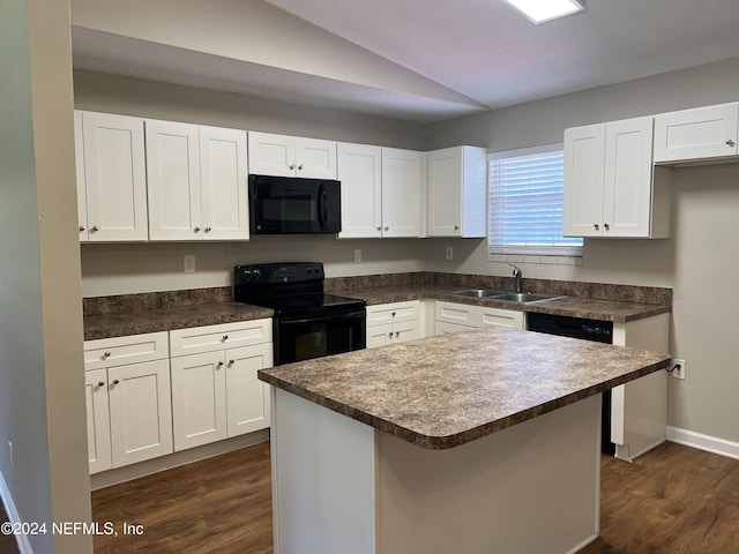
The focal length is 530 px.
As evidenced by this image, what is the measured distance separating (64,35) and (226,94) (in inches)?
86.1

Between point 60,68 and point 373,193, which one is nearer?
point 60,68

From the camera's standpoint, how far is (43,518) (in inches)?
73.9

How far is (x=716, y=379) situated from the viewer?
3.35m

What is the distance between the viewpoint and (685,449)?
3406 millimetres

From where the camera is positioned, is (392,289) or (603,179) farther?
(392,289)

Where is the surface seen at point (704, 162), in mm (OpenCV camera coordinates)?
(2002, -686, 3186)

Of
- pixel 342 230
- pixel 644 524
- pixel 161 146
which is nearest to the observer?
pixel 644 524

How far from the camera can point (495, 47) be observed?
129 inches

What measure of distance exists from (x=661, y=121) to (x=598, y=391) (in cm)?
216

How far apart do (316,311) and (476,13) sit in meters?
2.00

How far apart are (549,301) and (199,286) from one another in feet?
7.95

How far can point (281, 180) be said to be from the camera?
3686mm

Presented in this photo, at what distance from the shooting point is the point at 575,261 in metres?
3.99

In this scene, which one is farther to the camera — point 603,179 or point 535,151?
point 535,151

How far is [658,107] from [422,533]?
3.15m

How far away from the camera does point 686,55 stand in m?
3.17

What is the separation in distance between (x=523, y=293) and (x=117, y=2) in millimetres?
3312

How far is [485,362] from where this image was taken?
6.64 feet

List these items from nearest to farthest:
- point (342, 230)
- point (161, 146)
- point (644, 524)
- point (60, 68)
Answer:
point (60, 68), point (644, 524), point (161, 146), point (342, 230)

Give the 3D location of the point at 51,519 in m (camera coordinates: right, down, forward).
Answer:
(-1.03, 0.79, 1.74)

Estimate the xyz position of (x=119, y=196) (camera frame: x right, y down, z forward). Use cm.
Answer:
(-143, -46, 306)

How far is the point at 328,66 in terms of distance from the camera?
3.34 meters
